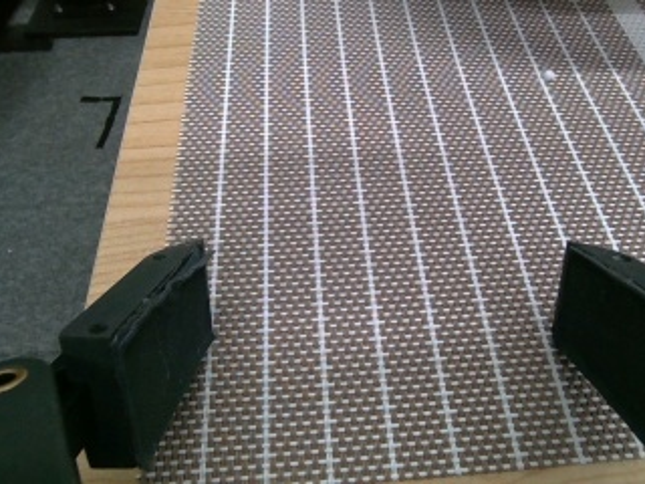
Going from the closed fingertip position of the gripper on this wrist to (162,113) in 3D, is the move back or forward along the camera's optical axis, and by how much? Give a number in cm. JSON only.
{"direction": "forward", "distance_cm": 2.4}

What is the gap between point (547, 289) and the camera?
0.10 meters

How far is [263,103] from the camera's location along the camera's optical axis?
0.14 meters

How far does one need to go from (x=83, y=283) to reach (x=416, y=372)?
0.89 m

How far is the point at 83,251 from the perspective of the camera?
0.88 meters

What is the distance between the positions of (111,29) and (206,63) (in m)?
1.28

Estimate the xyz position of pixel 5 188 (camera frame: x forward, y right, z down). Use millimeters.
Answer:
(963, -676, -114)

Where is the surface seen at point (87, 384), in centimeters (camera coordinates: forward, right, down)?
(6.4, -3.3, 2.0)

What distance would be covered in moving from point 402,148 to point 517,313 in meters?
0.06

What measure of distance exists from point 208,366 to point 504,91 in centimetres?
11.8

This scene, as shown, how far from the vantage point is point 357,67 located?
0.14 m

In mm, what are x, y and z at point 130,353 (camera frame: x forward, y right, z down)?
(64, -28, 16)

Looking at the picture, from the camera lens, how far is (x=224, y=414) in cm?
9.3

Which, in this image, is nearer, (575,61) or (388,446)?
(388,446)

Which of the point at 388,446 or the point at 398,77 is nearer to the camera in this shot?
the point at 388,446

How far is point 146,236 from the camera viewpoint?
116 millimetres

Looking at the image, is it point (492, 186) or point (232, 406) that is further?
point (492, 186)

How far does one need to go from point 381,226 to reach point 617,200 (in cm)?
6.5

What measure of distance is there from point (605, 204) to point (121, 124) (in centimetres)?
110.6

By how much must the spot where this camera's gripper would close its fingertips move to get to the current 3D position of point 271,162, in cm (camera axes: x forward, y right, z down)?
(1.3, -3.0, -3.0)

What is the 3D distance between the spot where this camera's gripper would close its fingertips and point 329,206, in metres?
0.02

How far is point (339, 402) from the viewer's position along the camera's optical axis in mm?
93

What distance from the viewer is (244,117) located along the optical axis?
0.13 metres

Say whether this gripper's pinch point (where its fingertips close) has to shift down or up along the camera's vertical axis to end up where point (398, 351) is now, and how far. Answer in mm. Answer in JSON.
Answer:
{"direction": "down", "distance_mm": 17}

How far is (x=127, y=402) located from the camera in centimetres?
6.4

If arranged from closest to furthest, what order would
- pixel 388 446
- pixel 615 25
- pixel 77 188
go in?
pixel 388 446, pixel 615 25, pixel 77 188

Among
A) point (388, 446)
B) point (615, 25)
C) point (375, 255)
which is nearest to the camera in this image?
point (388, 446)
